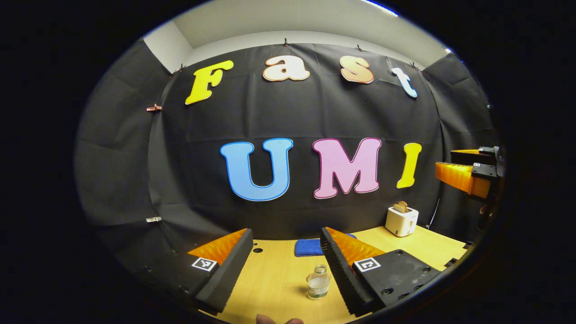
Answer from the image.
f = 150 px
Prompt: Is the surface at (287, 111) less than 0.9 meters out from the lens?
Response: yes

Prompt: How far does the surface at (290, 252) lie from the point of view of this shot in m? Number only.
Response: 0.64

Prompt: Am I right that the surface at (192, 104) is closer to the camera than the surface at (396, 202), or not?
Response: yes

